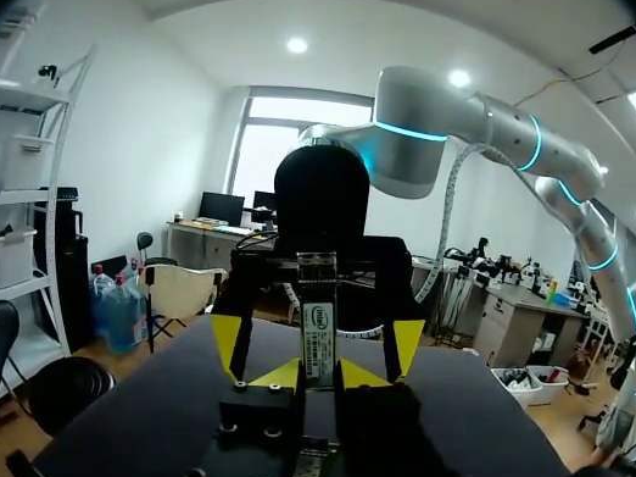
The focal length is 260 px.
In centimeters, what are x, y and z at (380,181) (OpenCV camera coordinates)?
(7.9, -7.3, 31.3)

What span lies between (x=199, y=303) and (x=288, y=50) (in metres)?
2.352

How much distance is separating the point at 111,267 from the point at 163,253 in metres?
0.838

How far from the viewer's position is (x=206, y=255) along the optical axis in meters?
3.013

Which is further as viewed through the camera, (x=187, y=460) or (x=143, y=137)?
(x=143, y=137)

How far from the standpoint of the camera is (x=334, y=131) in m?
0.337

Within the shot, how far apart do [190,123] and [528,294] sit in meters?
3.897

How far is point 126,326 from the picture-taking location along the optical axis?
1.237 m

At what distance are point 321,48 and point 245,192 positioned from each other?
6.520 feet

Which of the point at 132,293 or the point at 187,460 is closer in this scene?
the point at 187,460

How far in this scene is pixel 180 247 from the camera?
2694 millimetres

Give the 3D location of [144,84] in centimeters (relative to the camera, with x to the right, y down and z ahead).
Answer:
(-155.6, -145.0, 161.8)

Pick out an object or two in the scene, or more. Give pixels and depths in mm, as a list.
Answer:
- module [318, 314]: 105 mm

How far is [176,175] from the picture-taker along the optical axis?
2480mm

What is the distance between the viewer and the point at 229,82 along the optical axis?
2.778m

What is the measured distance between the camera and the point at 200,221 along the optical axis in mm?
2744

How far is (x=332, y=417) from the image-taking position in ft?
0.948

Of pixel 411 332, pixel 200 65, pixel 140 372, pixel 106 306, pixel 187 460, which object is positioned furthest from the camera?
pixel 200 65
